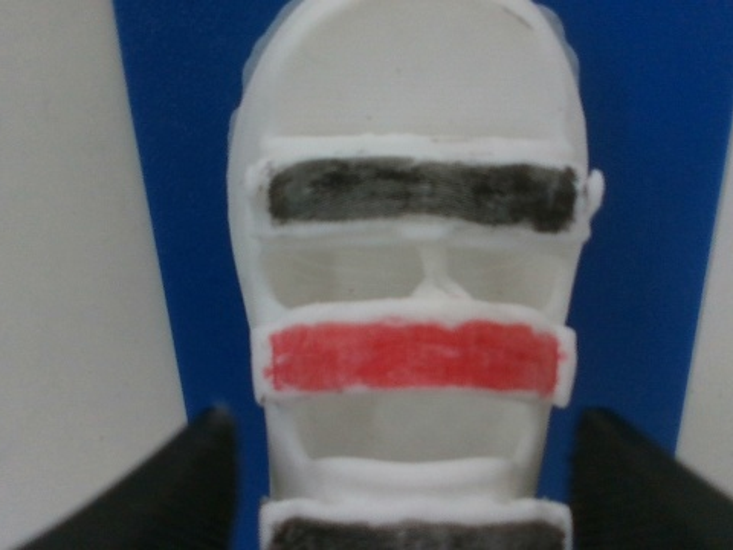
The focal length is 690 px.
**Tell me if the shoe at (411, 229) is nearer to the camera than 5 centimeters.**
No

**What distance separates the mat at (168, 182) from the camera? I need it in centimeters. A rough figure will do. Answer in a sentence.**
I'd estimate 12 centimeters.

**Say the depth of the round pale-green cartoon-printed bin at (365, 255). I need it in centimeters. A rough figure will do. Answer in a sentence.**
No round pale-green cartoon-printed bin in view, so I can't say.

